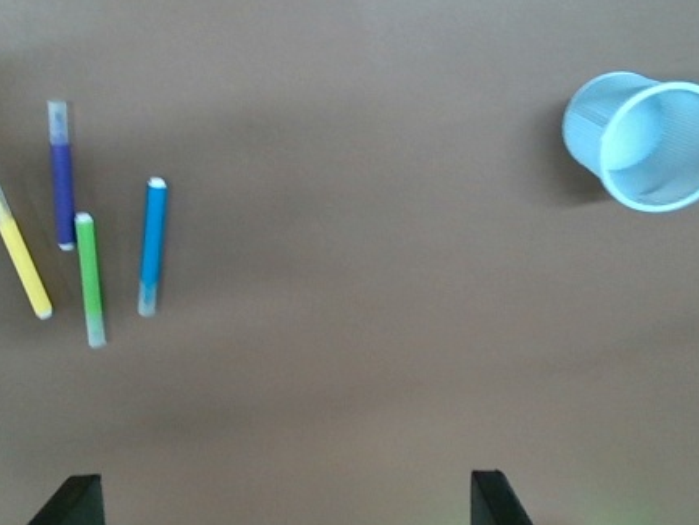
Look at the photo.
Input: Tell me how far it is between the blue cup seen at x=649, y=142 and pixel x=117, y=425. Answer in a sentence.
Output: A straight line from the blue cup seen at x=649, y=142 to pixel x=117, y=425 would be 22.5 inches long.
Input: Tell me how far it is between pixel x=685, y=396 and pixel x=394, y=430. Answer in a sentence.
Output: A straight line from pixel x=685, y=396 to pixel x=394, y=430 would be 11.1 inches long.
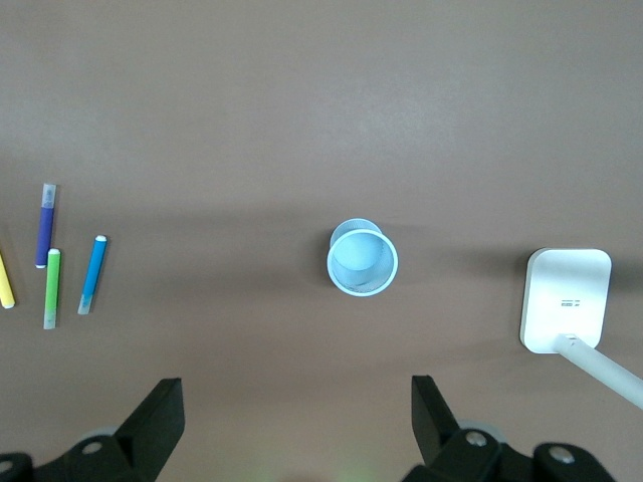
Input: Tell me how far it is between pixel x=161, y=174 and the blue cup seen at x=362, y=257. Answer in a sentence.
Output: A straight line from pixel x=161, y=174 to the blue cup seen at x=362, y=257 would be 12.7 inches long.
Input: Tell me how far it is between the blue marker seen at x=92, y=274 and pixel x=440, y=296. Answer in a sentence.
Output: A straight line from the blue marker seen at x=92, y=274 to pixel x=440, y=296 would be 21.2 inches long.
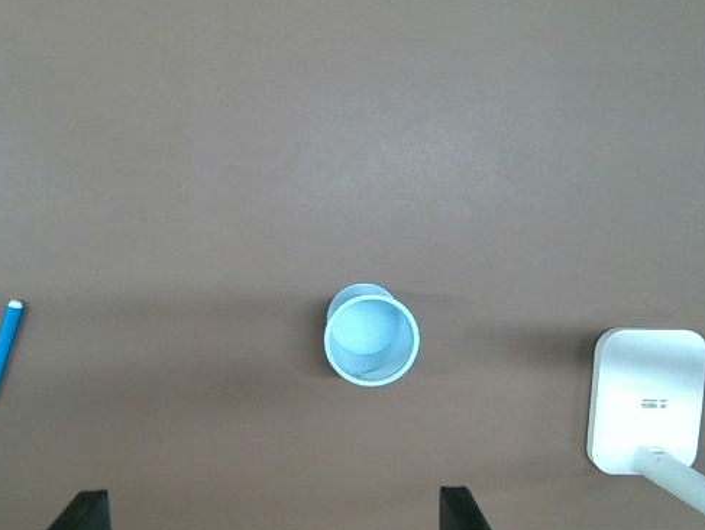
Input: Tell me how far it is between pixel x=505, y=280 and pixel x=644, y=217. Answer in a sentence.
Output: A straight line from pixel x=505, y=280 to pixel x=644, y=217 would be 6.5 inches long.
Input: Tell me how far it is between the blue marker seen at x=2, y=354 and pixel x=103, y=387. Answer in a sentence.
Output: A straight line from the blue marker seen at x=2, y=354 to pixel x=103, y=387 would be 4.6 inches long.
